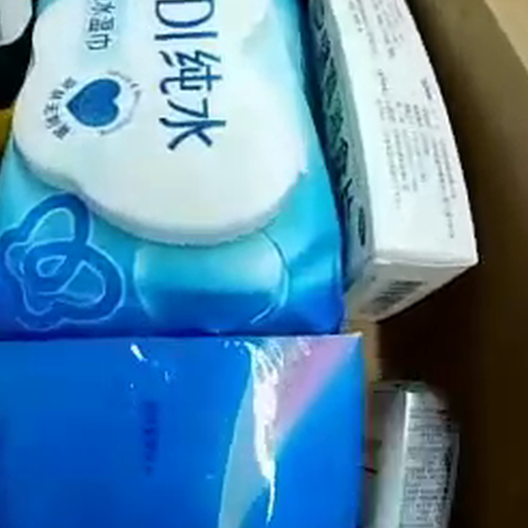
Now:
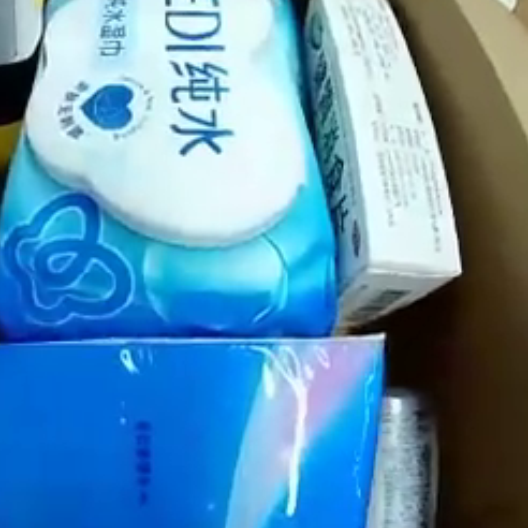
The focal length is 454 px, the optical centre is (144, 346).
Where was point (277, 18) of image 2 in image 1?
[276, 0]
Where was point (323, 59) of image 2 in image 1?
[325, 38]
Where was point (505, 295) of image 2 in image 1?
[527, 285]
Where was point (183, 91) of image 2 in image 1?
[173, 81]
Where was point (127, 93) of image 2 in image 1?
[114, 87]
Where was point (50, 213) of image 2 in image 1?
[39, 215]
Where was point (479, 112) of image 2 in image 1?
[492, 86]
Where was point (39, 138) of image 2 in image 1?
[26, 138]
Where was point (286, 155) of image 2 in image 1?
[282, 145]
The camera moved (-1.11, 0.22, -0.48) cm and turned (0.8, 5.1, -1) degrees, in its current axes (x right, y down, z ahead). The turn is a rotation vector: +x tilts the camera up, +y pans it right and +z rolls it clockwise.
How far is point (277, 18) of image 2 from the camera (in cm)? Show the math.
Same point in image 1: (276, 0)
Lens distortion: too large to triangulate
Depth by eye: about 11.7 cm
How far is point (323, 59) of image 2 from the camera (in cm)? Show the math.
Same point in image 1: (325, 38)
Lens distortion: too large to triangulate
Depth by eye: about 11.5 cm
